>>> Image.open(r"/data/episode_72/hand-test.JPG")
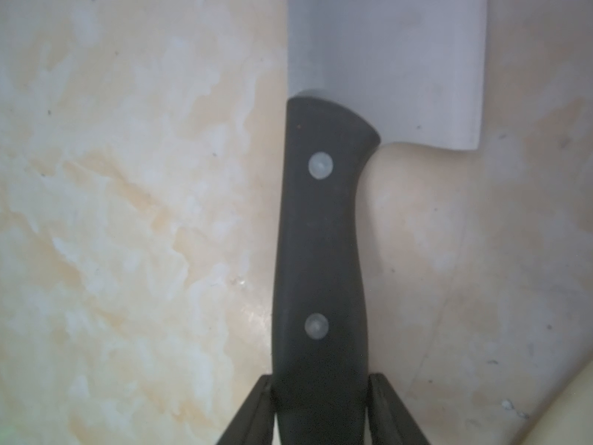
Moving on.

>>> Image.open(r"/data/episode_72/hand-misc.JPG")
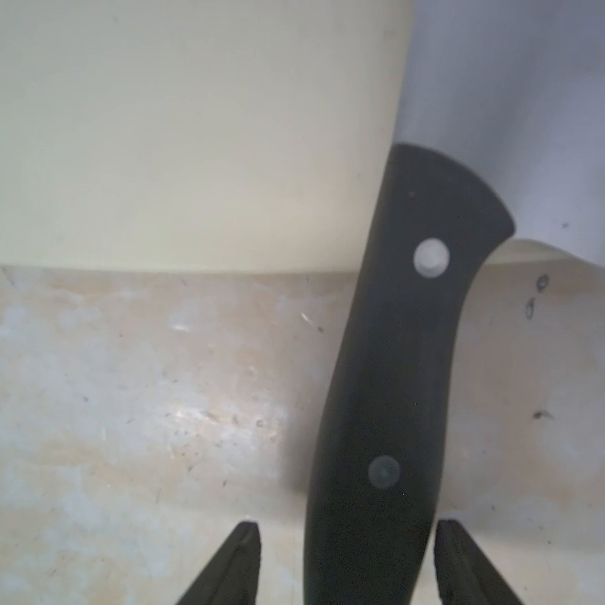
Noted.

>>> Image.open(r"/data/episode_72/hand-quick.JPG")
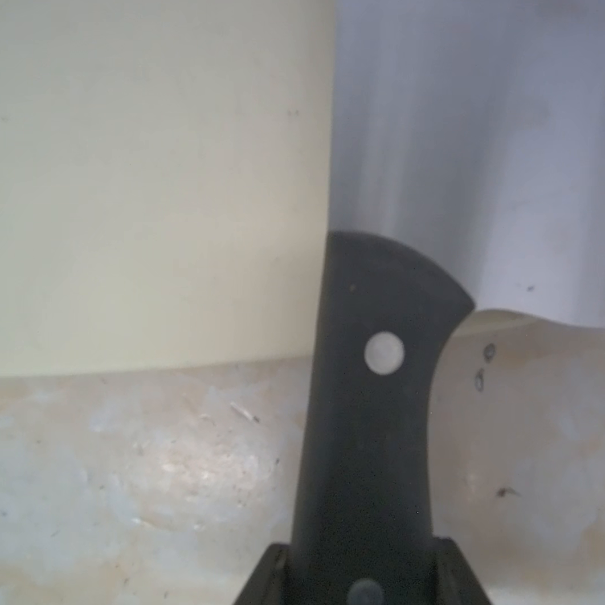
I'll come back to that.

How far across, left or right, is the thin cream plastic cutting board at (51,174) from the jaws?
Close to 7.1 centimeters left.
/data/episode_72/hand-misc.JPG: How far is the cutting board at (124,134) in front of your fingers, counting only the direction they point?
3.4 centimeters along the approach axis.
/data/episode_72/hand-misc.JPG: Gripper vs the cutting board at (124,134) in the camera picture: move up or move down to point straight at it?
In the picture, up.
